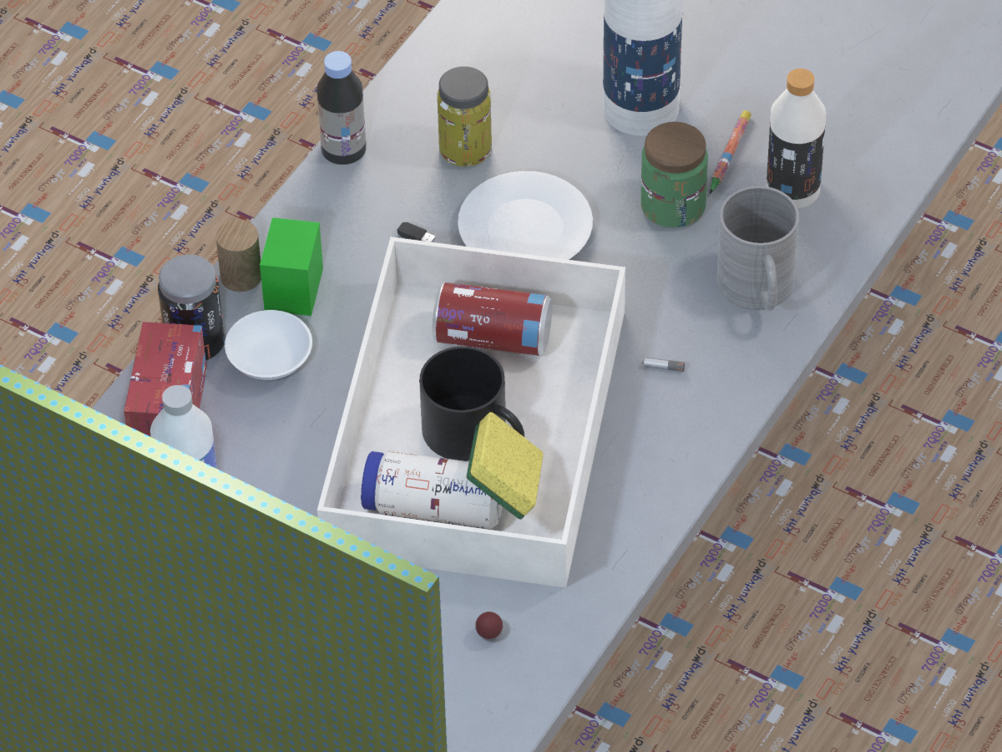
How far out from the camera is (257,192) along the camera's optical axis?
5.205 meters

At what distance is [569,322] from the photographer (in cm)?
407.3

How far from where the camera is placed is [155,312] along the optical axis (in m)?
5.068

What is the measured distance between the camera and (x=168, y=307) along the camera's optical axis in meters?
3.980

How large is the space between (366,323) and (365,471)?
0.866ft

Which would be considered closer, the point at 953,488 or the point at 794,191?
the point at 794,191

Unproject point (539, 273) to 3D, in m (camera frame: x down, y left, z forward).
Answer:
(-0.112, -0.042, 4.054)

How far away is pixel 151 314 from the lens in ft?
16.620

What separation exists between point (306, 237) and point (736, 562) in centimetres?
97.4

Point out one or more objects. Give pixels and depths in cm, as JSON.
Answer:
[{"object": "mug", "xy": [757, 247], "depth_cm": 400.4}, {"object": "ball", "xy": [488, 625], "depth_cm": 378.9}]

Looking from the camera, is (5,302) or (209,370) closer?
(209,370)

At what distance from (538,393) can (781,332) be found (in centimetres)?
28.0

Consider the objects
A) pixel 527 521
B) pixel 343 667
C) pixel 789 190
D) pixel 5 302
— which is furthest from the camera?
pixel 5 302

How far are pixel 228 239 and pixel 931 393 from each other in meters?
1.258

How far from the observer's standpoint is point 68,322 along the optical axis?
5058 mm

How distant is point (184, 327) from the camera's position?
3.980m

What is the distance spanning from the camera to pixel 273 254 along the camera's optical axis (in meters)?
4.044

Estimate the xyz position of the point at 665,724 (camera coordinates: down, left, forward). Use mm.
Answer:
(435, -205, 4629)
